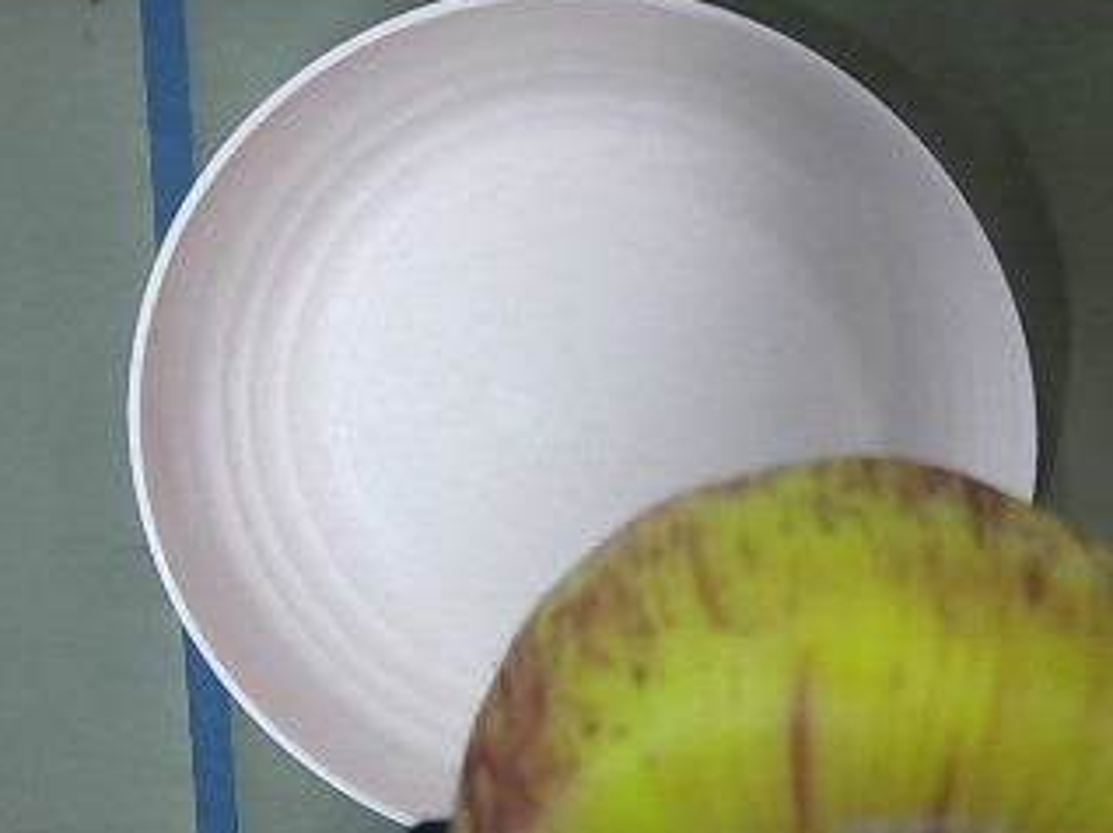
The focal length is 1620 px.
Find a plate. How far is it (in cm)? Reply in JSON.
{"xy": [568, 253], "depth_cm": 36.9}
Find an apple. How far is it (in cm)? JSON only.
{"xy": [873, 824], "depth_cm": 11.8}
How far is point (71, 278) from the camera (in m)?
0.382
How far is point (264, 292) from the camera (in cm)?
36.8
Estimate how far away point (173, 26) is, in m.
0.369
